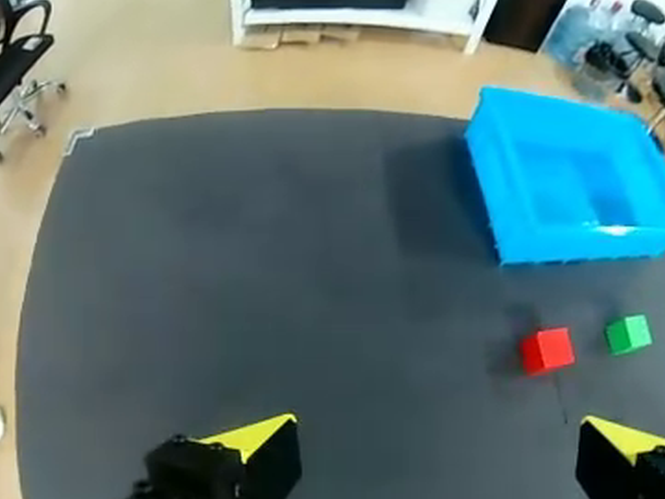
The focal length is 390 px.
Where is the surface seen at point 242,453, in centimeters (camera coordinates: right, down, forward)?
(-2.4, 4.6, 8.1)

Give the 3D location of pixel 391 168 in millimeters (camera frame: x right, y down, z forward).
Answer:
(54, -78, 366)

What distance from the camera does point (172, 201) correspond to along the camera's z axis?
33.7 centimetres

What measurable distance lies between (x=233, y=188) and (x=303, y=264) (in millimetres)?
102

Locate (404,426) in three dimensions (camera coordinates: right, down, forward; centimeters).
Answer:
(4.7, 12.8, 25.7)

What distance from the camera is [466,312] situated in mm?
299

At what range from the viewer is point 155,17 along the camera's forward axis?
1722 millimetres

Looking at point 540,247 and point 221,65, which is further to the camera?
point 221,65

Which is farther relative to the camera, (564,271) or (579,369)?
(564,271)

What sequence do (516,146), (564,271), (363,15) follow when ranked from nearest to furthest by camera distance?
(564,271)
(516,146)
(363,15)

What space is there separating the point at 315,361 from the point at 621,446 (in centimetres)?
23.6

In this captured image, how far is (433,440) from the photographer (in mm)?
251

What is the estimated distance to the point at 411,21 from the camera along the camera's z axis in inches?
58.75

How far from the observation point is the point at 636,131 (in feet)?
1.116

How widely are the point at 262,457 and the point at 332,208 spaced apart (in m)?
0.271

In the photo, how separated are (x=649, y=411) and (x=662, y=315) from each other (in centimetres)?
11.3

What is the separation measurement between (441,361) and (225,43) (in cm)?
177.7

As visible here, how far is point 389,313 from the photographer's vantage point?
298 mm

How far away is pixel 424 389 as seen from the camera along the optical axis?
0.885 feet

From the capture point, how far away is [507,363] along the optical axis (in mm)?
278

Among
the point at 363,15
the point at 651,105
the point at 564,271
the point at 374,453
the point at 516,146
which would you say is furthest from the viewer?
the point at 651,105

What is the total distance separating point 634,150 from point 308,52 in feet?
4.859

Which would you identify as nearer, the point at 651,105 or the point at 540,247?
the point at 540,247
